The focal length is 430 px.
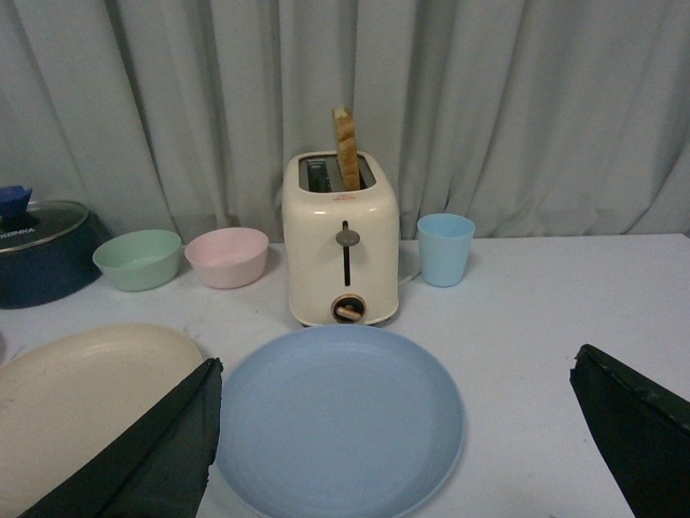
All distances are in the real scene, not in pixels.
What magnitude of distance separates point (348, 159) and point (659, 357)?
41.1cm

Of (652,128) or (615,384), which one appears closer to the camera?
(615,384)

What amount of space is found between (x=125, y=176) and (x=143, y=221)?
3.14 inches

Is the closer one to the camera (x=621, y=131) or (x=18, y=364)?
(x=18, y=364)

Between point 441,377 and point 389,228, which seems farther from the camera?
point 389,228

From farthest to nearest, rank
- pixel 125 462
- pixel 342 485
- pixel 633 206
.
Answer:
pixel 633 206, pixel 342 485, pixel 125 462

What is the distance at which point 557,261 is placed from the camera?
0.65 m

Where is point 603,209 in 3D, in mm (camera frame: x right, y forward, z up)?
(411, 681, 87)

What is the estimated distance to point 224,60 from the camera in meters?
0.54

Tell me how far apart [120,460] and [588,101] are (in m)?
0.68

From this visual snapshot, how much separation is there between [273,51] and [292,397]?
1.387ft

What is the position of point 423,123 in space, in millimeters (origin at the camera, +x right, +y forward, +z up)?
(109, 603, 198)

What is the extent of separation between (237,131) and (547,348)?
47.9 centimetres

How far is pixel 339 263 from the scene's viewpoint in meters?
0.46

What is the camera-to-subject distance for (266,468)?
1.173 feet

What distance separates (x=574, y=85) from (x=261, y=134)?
0.43m

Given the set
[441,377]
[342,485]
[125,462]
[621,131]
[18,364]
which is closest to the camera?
[125,462]

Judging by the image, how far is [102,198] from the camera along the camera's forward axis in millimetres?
649

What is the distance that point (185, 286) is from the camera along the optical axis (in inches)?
24.11

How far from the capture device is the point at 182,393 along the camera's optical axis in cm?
8.3

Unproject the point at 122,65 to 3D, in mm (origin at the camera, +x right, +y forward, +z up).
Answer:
(-288, 548, 257)

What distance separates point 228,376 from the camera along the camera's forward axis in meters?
0.46

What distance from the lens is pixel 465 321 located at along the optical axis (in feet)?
1.75
